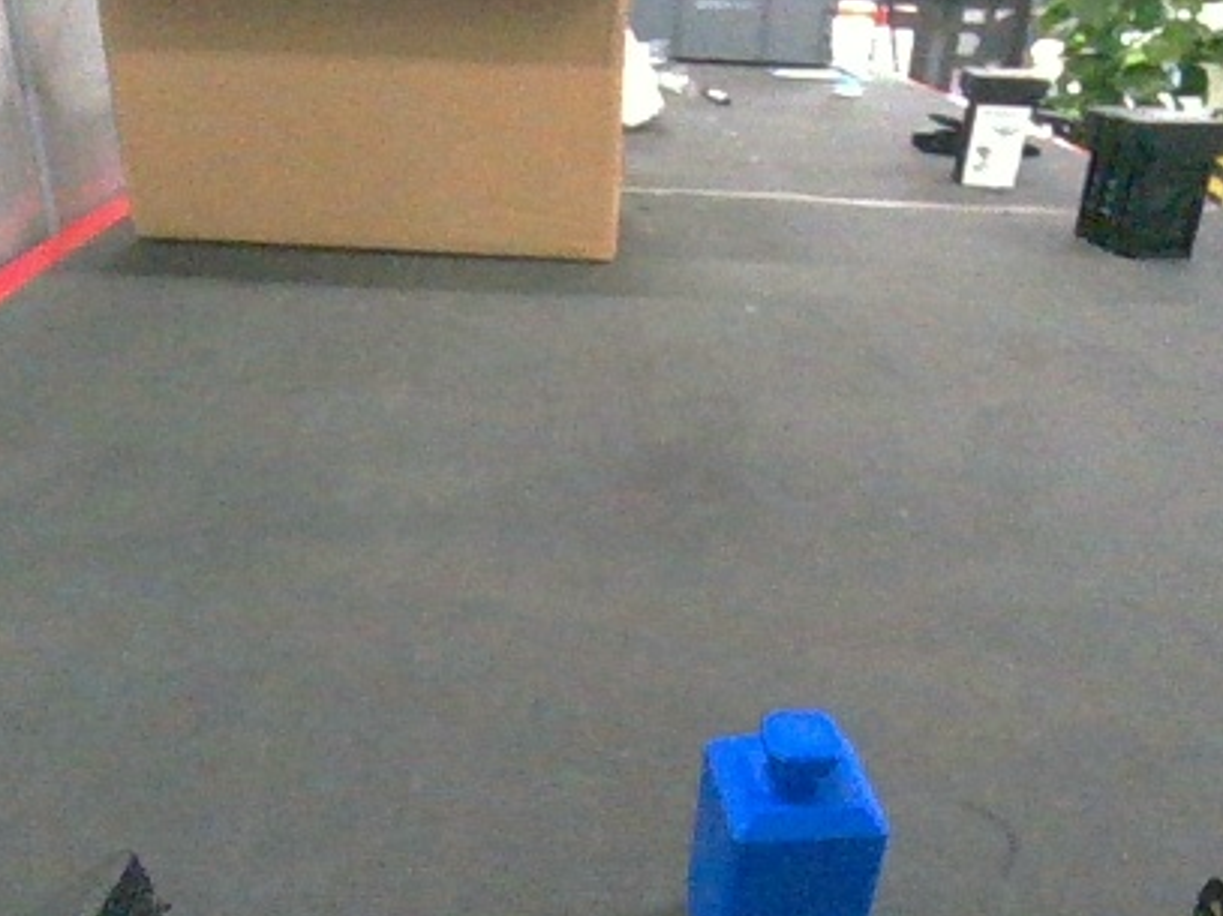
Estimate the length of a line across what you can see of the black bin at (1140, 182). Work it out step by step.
True span ≈ 11.9 cm
Opposite edges: (1090, 178), (1206, 188)
Span in pixels = √((1206 − 1090)² + (188 − 178)²) = 116 px
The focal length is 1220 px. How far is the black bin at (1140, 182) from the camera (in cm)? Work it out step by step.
Depth = focal length × true span ÷ span in pixels = 1220 × 11.9 ÷ 116 = 125.2 cm
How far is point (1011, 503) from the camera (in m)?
0.71
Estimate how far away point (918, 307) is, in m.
1.06
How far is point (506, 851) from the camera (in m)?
0.43
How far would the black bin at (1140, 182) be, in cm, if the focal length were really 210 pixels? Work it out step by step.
Depth = focal length × true span ÷ span in pixels = 210 × 11.9 ÷ 116 = 21.5 cm
